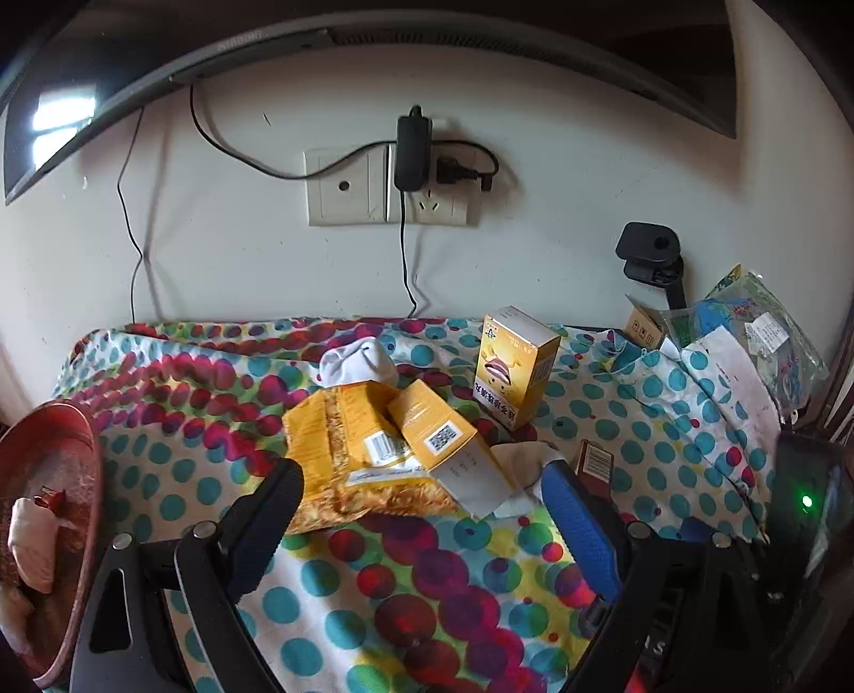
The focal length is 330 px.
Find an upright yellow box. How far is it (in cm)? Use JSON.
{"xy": [514, 364], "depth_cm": 22.6}
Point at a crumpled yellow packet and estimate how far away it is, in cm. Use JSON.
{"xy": [352, 452], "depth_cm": 18.6}
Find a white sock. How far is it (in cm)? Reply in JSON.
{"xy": [357, 363], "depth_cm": 25.1}
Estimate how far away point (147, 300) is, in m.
0.346
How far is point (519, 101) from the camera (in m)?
0.239
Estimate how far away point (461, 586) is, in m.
0.161
